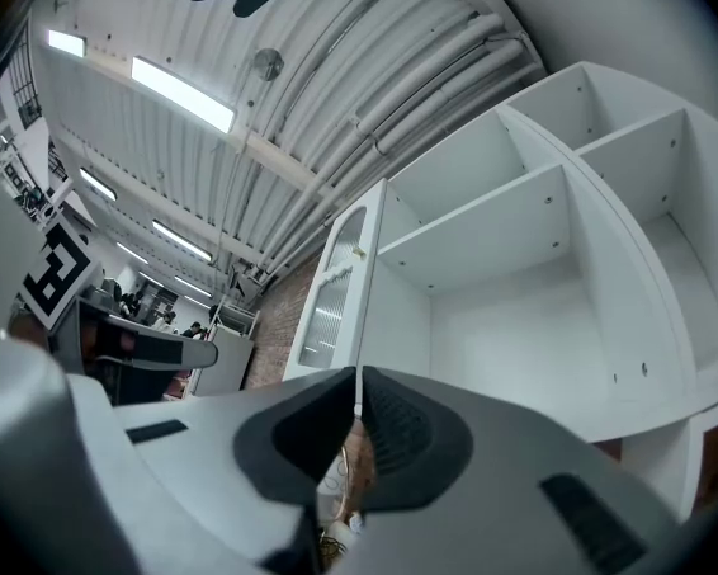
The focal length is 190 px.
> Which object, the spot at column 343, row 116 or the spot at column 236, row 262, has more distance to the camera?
the spot at column 236, row 262
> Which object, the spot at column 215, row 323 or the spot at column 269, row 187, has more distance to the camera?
the spot at column 215, row 323
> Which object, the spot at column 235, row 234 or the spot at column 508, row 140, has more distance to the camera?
the spot at column 235, row 234
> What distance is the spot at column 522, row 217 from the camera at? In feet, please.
Around 0.9 ft.
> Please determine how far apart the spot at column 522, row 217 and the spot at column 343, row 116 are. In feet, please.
5.1 ft
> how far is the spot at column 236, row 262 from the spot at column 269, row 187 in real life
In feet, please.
It's about 7.4 ft.
